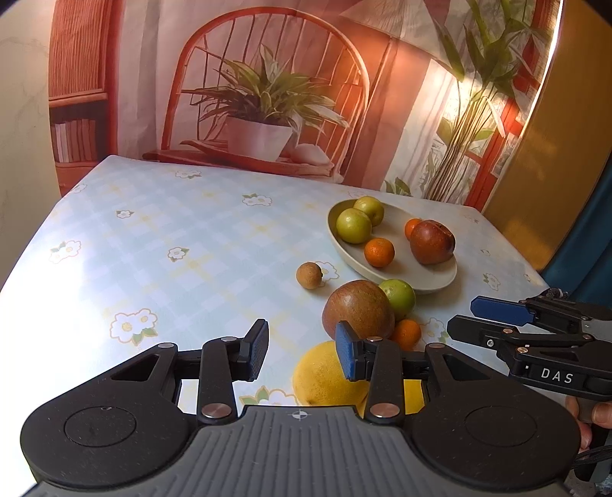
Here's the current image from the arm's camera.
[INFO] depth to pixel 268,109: 20.5 inches.
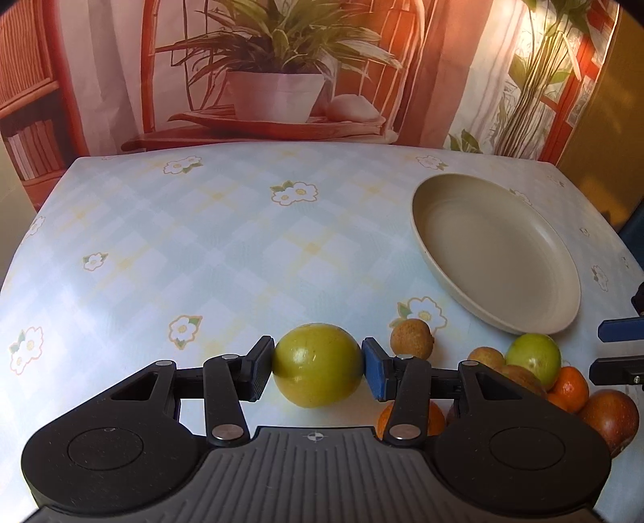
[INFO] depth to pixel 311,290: 8.3 inches.
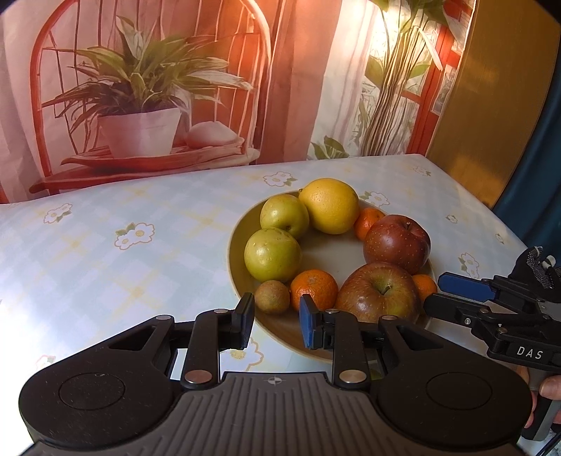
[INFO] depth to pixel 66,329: 6.2 inches.
